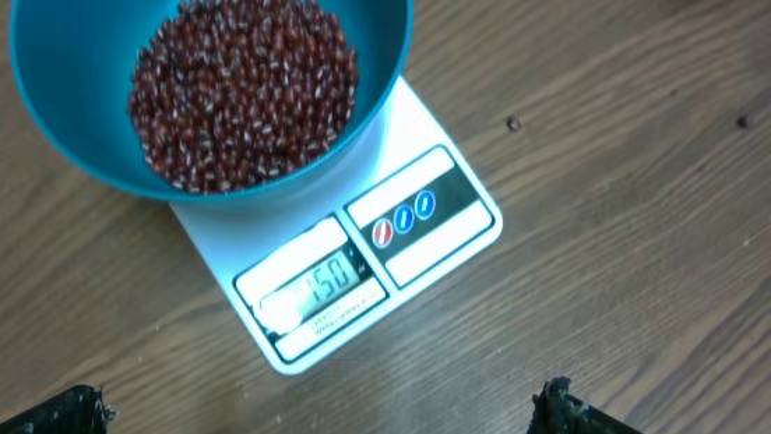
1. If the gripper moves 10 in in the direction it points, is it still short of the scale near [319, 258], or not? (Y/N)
N
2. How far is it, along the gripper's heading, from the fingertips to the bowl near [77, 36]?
16.6 cm
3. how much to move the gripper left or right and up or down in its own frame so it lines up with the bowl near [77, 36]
left by 11.8 cm and up by 7.0 cm
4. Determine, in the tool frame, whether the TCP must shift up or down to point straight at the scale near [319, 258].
down
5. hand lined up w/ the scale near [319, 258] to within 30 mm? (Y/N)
N
